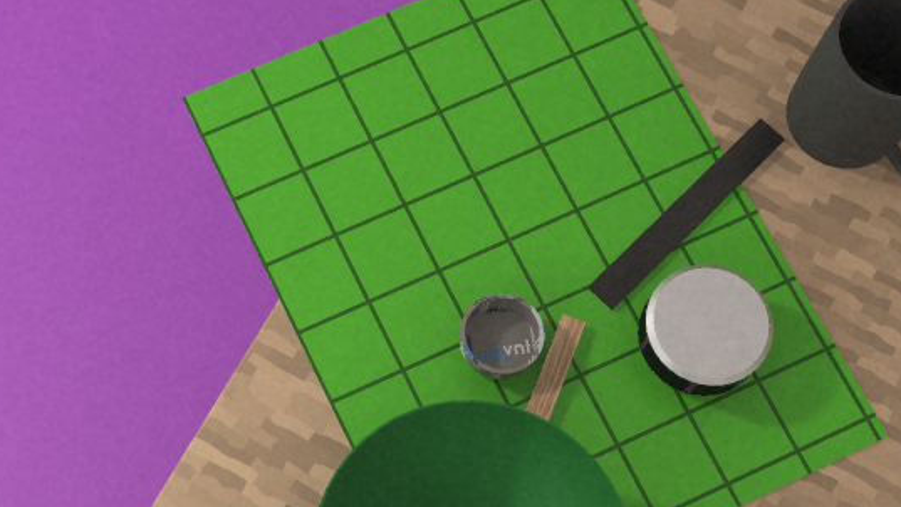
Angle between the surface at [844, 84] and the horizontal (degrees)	89
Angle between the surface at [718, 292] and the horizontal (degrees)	0
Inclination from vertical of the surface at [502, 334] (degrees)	90
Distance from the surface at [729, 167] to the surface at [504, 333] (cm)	20.6
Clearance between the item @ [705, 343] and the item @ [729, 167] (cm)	1.2
